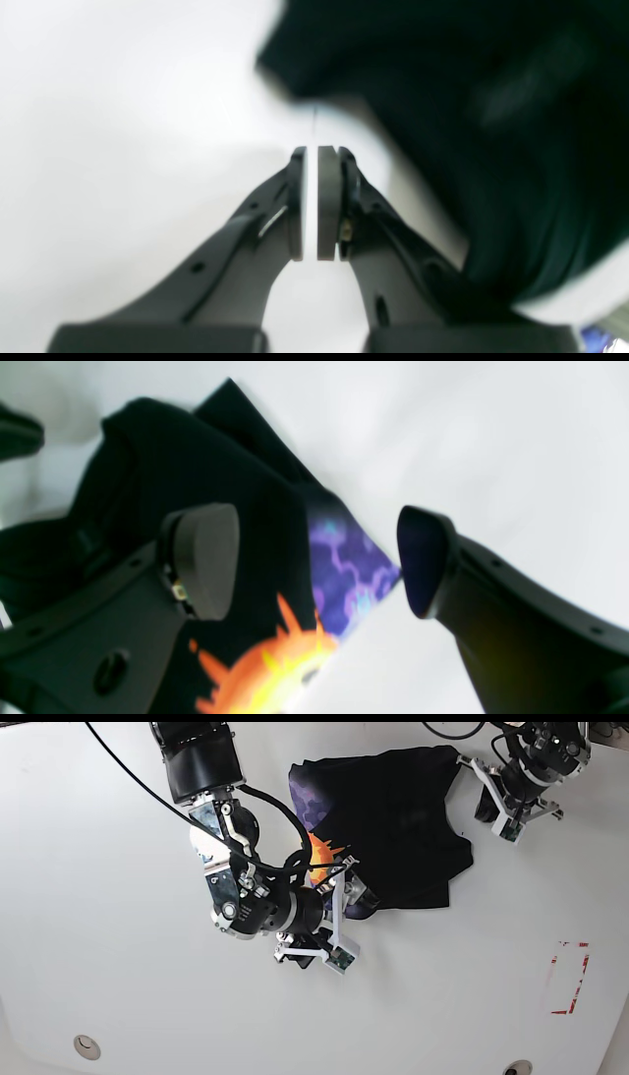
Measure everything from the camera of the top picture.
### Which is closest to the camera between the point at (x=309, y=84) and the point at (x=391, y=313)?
the point at (x=391, y=313)

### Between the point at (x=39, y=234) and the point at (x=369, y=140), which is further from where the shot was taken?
the point at (x=39, y=234)

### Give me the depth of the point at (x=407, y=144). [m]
0.153 m

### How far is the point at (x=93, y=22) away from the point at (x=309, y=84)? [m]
0.143 m

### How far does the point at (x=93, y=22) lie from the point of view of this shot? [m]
0.163 m

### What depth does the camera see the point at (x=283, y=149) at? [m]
0.156 m

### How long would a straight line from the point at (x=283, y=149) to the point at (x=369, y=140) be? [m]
0.050 m

